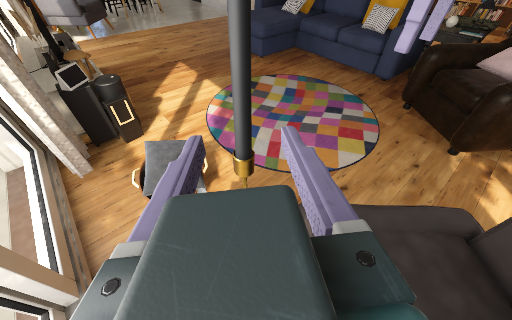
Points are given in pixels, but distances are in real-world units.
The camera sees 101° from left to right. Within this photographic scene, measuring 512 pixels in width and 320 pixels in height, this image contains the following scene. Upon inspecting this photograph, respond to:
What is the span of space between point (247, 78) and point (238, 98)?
0.069 ft

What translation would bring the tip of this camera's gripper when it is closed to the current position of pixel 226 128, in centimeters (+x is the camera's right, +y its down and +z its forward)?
(-24.6, -25.8, 166.6)

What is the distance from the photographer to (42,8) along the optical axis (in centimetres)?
302.3

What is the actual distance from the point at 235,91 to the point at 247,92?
11mm

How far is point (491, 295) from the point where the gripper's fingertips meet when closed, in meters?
0.945

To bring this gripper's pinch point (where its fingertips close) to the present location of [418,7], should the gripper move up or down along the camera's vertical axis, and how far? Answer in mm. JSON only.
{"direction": "up", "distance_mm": 166}

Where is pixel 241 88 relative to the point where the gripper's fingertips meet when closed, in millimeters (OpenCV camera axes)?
(-3, -50, 27)

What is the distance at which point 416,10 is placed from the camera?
254mm

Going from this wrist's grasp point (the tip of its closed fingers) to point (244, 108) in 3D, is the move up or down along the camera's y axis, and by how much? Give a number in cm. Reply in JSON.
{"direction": "up", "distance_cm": 3.6}

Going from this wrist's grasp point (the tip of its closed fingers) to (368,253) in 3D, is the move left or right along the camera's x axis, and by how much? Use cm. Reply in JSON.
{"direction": "right", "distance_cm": 4.1}

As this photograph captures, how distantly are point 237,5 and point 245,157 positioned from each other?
0.152 meters

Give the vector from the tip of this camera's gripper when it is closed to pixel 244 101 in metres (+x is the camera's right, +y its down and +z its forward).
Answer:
(-0.001, -0.041, 0.037)

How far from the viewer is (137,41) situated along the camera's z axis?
3402 mm

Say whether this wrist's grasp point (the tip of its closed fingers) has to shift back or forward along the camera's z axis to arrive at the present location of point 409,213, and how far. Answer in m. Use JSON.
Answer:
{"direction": "forward", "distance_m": 0.643}

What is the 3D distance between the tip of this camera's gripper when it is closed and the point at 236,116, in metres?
0.060

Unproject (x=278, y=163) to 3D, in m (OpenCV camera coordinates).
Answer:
(0.166, 0.026, 1.552)

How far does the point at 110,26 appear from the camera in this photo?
12.350 ft

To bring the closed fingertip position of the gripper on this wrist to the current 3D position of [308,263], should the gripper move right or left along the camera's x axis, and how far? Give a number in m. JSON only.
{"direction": "right", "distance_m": 0.019}

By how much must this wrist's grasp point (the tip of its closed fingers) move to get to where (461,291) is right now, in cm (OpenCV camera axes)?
(62.5, 40.9, 46.4)

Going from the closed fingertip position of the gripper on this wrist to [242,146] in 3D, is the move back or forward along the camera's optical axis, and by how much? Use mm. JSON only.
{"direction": "forward", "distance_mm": 78}
